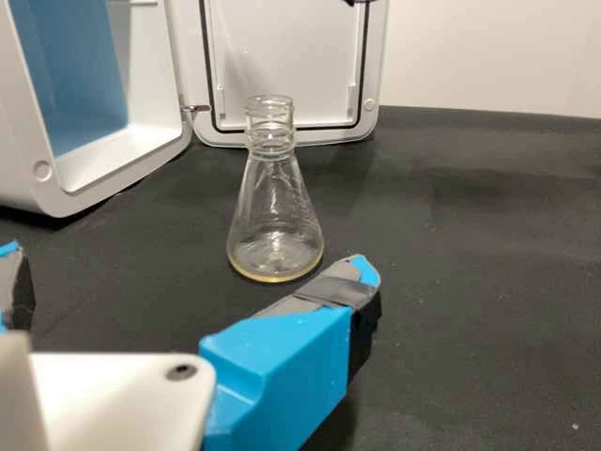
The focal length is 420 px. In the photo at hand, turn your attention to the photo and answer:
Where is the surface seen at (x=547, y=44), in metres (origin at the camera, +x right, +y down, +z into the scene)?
(0.392, -0.288, 0.673)

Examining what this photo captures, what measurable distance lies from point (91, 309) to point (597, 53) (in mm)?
787

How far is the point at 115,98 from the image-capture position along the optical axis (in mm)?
572

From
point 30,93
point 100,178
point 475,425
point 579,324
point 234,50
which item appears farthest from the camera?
point 234,50

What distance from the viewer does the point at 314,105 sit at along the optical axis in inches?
23.43

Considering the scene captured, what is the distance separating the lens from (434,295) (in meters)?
0.31

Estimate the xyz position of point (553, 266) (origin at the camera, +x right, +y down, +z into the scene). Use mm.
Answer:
(207, 32, 346)

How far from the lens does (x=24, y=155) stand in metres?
0.35

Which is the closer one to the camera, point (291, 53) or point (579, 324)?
point (579, 324)

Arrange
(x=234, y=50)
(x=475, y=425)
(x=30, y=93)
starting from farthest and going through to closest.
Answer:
(x=234, y=50) > (x=30, y=93) > (x=475, y=425)

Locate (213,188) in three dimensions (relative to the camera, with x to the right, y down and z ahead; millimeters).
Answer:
(-97, -44, 482)

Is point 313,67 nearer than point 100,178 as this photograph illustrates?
No

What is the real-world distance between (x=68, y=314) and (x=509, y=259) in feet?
1.13

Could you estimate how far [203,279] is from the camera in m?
0.33

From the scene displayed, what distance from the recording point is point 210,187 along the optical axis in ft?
1.59

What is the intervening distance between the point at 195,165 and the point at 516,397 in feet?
1.42

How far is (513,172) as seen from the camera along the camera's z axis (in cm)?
51.5

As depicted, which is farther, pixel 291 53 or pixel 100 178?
pixel 291 53

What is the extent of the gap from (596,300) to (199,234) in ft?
1.06

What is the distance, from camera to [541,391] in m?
0.24

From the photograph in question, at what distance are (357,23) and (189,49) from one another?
217 mm

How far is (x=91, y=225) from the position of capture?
1.336ft

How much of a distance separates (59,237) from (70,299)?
102 millimetres
